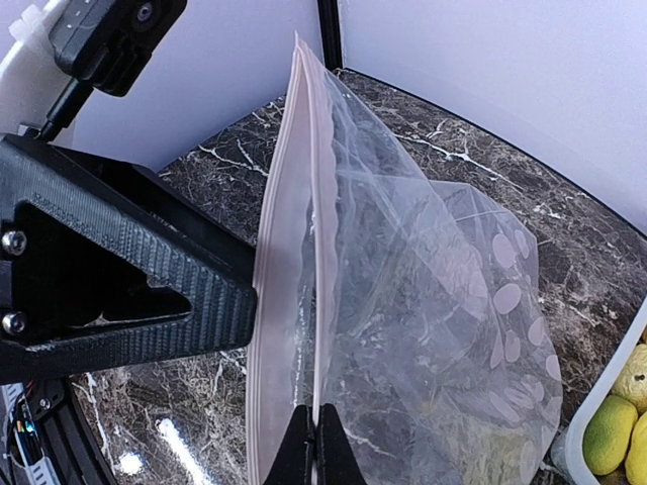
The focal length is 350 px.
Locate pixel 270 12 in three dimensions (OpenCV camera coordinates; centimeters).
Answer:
(-8.2, -43.1, 54.5)

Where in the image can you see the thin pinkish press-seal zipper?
(288, 254)

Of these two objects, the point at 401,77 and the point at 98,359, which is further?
the point at 401,77

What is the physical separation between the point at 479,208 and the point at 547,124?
21.0cm

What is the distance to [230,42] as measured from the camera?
20.87 inches

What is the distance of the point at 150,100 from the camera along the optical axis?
49.1 cm

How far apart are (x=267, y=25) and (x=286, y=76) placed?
117 millimetres

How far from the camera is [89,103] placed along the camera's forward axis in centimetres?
42.5

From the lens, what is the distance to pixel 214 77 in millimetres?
547

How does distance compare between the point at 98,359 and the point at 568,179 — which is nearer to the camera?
the point at 98,359

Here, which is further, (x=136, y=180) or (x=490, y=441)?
(x=490, y=441)

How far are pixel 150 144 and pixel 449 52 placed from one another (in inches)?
21.11

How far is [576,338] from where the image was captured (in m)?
0.300

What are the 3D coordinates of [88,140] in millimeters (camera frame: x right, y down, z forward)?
(-357, -162, 452)

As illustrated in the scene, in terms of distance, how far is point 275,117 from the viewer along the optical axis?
58.4cm

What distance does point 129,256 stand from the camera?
69 millimetres

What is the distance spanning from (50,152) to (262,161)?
458mm

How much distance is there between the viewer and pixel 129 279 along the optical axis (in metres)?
0.122
